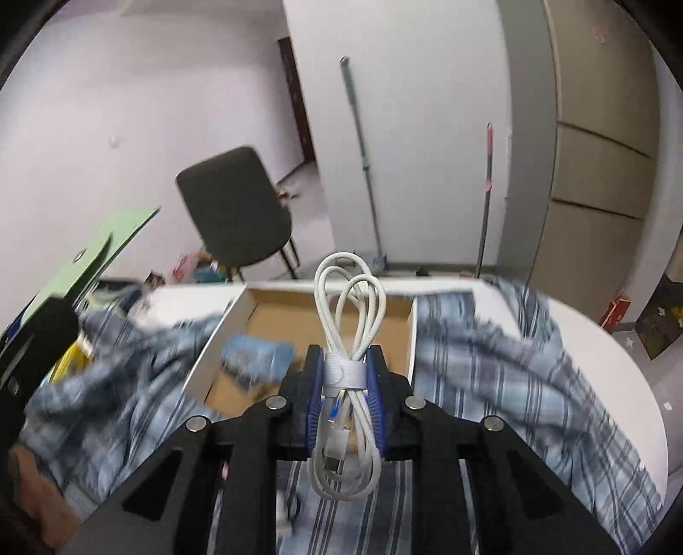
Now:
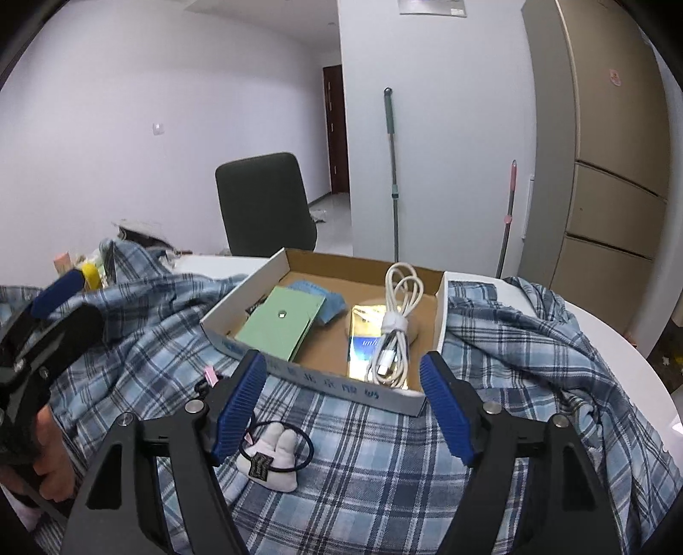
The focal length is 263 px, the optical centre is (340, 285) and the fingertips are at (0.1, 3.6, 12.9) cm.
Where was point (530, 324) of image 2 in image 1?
[506, 356]
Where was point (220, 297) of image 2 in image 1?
[195, 354]
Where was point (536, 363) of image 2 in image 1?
[508, 403]
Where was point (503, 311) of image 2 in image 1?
[479, 335]
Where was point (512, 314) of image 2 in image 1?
[489, 338]
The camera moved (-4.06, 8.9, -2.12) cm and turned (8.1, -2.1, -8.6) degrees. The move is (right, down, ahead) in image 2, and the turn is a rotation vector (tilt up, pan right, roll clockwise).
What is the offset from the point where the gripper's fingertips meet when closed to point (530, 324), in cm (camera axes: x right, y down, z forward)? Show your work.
Same point in image 1: (506, 356)
Lens distortion: too large to triangulate
Estimated depth ≈ 22.9 cm
Right of the camera ≈ 20.7 cm
Down from the camera ≈ 4.3 cm
From the fingertips = (right, down, depth) - fingertips = (20.7, 4.3, 22.9) - (0.1, 3.6, 12.9) = (20.6, 0.7, 10.0) cm
Would closing now pinch that exact spot? no
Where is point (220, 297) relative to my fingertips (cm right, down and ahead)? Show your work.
Same point in image 1: (195, 354)
Lens distortion: large, but it has little effect on this depth
Corrected for the turn = (195, 354) rotated by (-8.1, 2.1, 8.6) degrees = (190, 371)
Disparity in y = 371 - 297 = 74 px
Pixels from centre = 371 - 285 = 86 px
Depth = (focal length * move down - pixels from centre * move ahead) / disparity = (263 * 8.9 - 86 * (-2.12)) / 74 = (2340.7 - (-182.32)) / 74 = 2523.02 / 74 = 34.1 cm
Right of the camera ≈ -16.7 cm
Down from the camera ≈ 1.7 cm
From the fingertips = (right, down, depth) - fingertips = (-16.7, 1.7, 34.1) - (0.1, 3.6, 12.9) = (-16.8, -1.9, 21.2) cm
Would closing now pinch that exact spot? no
